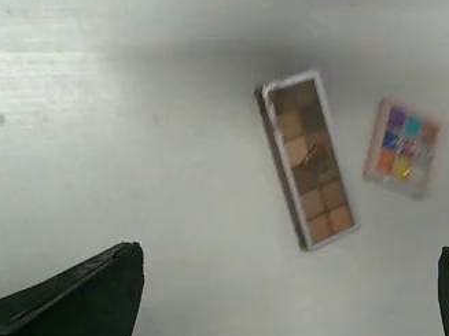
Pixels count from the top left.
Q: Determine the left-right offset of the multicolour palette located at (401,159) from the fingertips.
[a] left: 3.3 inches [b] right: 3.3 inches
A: b
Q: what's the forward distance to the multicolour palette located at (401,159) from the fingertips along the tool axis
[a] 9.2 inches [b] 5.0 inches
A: a
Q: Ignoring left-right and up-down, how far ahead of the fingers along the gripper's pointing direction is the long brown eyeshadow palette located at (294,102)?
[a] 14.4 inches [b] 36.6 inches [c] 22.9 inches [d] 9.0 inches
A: d
